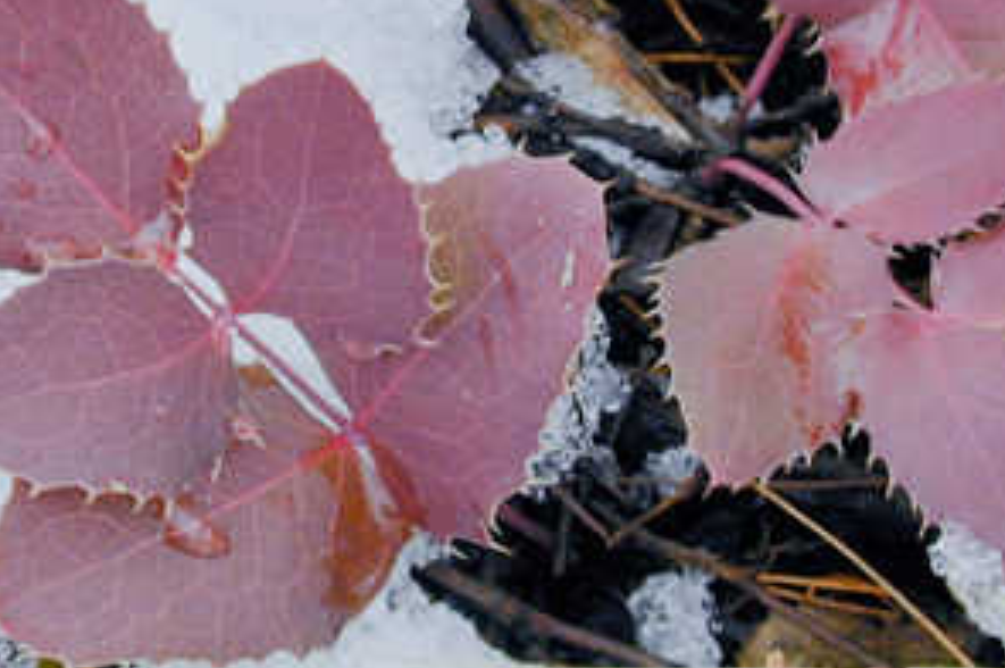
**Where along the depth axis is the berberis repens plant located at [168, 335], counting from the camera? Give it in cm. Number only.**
19.0

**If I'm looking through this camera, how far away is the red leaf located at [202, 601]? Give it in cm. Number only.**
19.1

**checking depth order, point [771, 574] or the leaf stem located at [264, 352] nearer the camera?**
leaf stem located at [264, 352]

